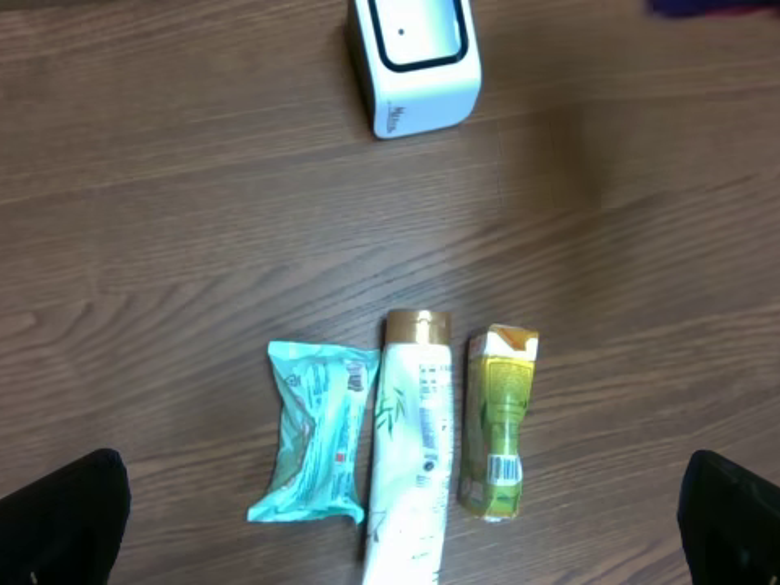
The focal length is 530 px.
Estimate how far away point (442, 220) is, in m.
0.45
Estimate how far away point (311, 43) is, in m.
0.47
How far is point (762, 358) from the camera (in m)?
0.47
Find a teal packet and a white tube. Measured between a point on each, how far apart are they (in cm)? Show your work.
Teal packet: pixel (322, 372), depth ≈ 38.4 cm
White tube: pixel (413, 439), depth ≈ 37.0 cm
Gap in the image plane ≈ 7.9 cm
Depth gap = 38.4 − 37.0 = 1.4 cm
Straight-line distance = √(gap in the image plane² + depth gap²) = √(7.9² + 1.4²) = 8.0 cm
